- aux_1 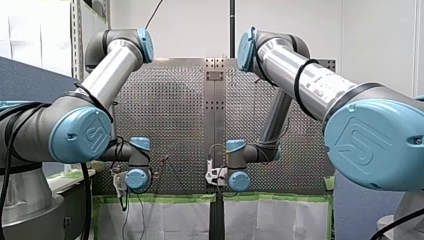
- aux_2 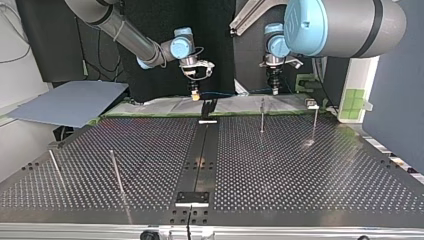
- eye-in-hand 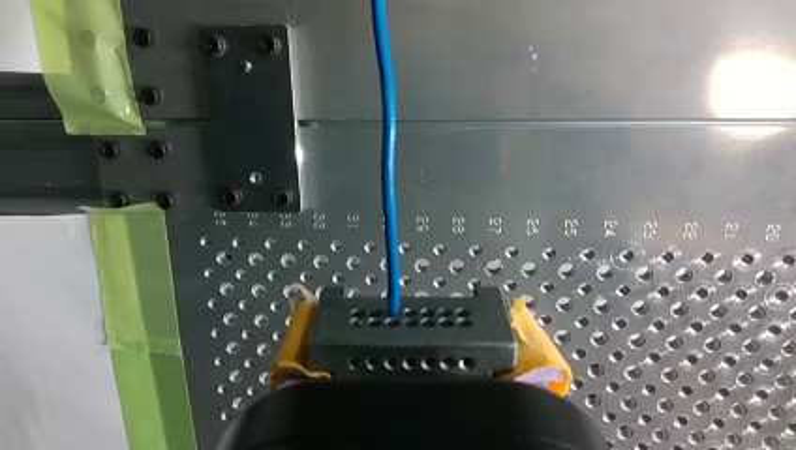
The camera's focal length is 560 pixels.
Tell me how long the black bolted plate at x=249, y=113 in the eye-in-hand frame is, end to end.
about 0.097 m

